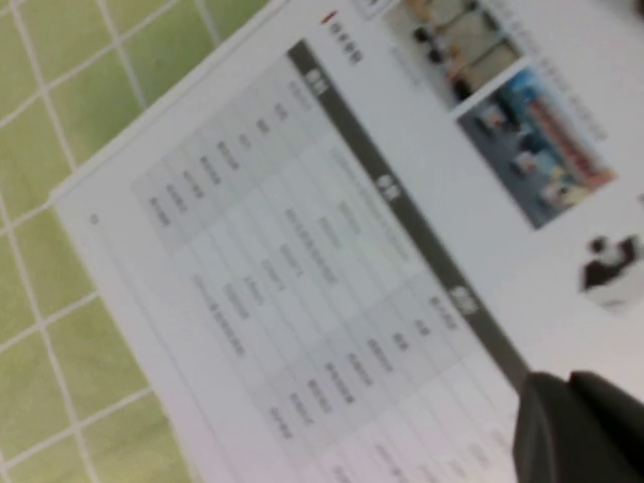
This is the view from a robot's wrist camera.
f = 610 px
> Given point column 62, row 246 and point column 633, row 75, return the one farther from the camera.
point column 62, row 246
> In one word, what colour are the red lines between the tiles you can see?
White
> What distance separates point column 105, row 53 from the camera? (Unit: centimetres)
28.1
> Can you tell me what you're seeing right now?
I see a blurry white printed page with a grey-banded table and small colour photos, lying at an angle on green tiles with pale lines, and a dark object at the bottom right corner.
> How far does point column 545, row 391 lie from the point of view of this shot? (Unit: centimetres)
10.5
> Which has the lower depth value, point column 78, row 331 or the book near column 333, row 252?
book near column 333, row 252
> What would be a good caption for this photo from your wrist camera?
A printed page with a table and photos lies on a green tiled surface.
